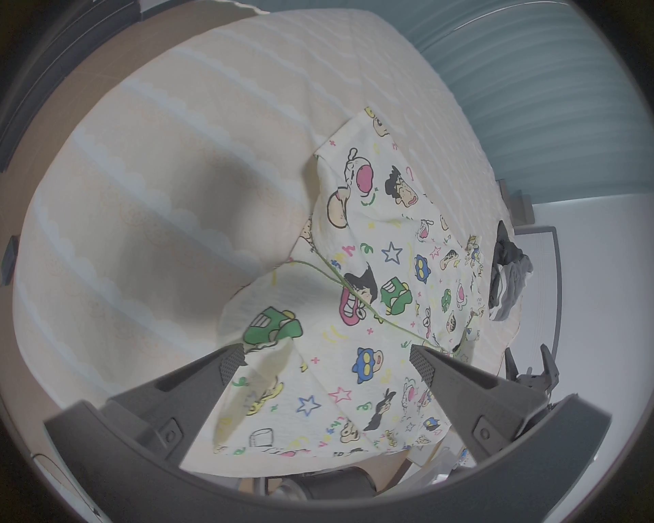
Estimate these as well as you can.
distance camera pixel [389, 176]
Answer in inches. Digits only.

7.5

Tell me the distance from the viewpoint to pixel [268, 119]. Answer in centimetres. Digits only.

14.1

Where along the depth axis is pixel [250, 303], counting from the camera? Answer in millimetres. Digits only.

122

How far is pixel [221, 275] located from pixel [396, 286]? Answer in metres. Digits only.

0.179

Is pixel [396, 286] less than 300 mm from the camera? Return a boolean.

True

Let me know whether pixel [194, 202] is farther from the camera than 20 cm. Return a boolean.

False

